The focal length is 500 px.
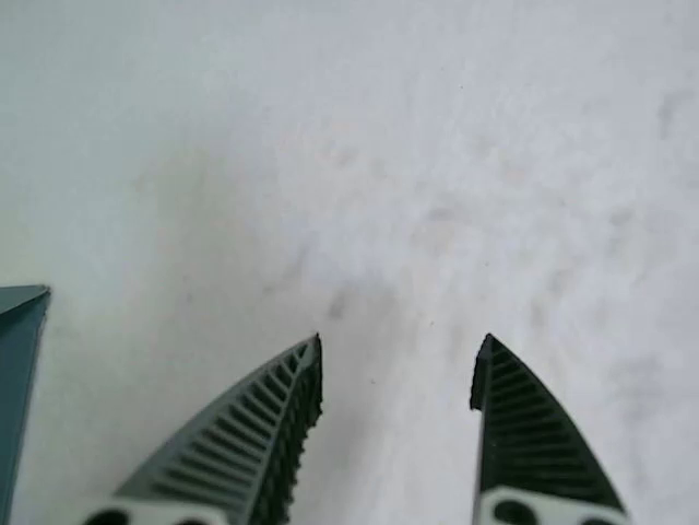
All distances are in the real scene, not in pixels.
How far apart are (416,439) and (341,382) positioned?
2.7 centimetres

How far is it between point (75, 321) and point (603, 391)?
17.1 centimetres

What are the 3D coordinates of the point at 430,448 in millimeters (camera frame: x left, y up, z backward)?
(-27, -56, -145)

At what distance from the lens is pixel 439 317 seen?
0.154 m

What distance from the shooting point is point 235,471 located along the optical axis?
0.084 metres

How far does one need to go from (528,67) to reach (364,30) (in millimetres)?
60

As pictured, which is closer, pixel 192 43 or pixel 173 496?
pixel 173 496

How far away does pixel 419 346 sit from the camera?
153 millimetres

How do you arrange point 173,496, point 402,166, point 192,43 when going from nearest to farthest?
1. point 173,496
2. point 402,166
3. point 192,43

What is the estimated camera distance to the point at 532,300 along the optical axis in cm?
15.1

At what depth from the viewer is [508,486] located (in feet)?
0.266

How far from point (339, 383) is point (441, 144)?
8.6cm

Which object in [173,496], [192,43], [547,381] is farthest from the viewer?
[192,43]

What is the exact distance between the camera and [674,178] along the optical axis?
15.3cm

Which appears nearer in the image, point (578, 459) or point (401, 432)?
point (578, 459)

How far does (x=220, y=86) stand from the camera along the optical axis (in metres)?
0.188

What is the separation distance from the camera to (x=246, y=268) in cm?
16.8

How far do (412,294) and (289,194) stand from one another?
0.055 meters

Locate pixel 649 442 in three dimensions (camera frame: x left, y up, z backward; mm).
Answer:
(-86, -51, -137)

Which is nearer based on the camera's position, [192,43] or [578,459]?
[578,459]

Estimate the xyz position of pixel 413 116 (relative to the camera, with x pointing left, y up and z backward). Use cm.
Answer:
(-2.6, 4.9, -17.2)

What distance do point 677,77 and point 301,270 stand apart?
13.7 cm

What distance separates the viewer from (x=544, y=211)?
0.516 feet
